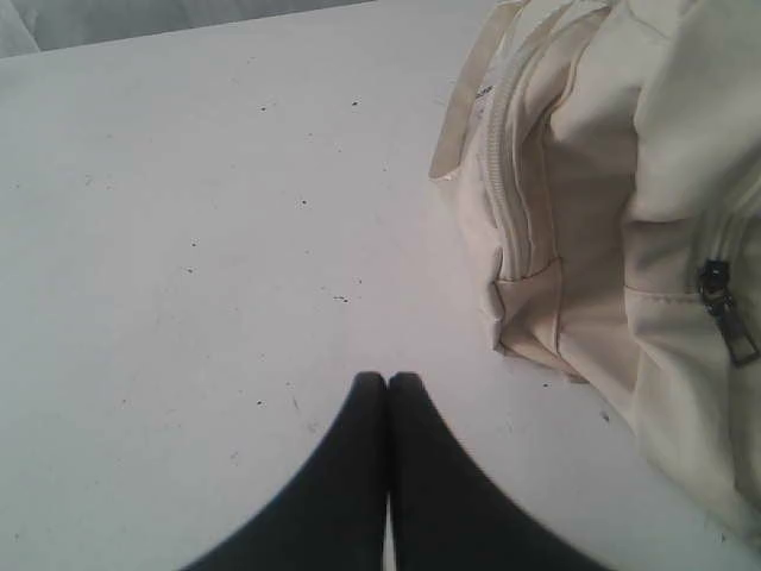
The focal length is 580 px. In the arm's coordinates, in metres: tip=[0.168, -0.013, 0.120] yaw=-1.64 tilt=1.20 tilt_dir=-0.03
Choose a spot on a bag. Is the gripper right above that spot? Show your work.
Bag: pixel (607, 202)
Going straight down, the gripper lands: below the image
Gap right in the image ≈ 0.077 m
Gap up in the image ≈ 0.105 m
Image right, in the arm's axes = (cos(yaw), sin(yaw)) = (cos(-1.64), sin(-1.64)) = (-0.069, -0.998)
Image up, in the arm's axes = (-sin(yaw), cos(yaw)) = (0.998, -0.069)
Move = gap right * image right + gap up * image up = 0.077 * (-0.069, -0.998) + 0.105 * (0.998, -0.069) = (0.099, -0.084) m
Goal = tip + move = (0.168, -0.013) + (0.099, -0.084) = (0.267, -0.097) m
Length of the move = sqrt(0.099^2 + (-0.084)^2) = 0.130 m
Lined up (within 0.02 m)? 0.130 >= 0.02, so no
